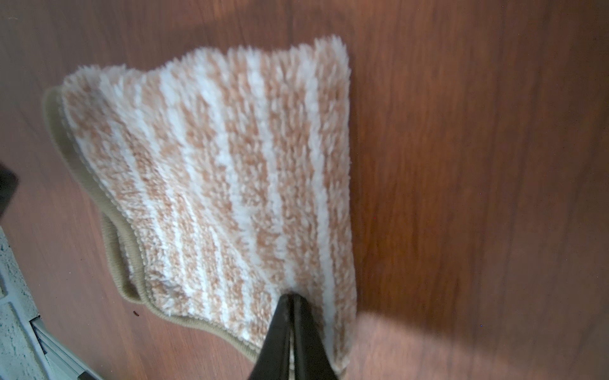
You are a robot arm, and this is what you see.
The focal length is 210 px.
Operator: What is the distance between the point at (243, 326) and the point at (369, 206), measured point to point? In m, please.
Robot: 0.096 m
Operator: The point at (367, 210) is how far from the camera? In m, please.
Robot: 0.084 m
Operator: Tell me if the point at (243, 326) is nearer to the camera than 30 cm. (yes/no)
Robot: yes
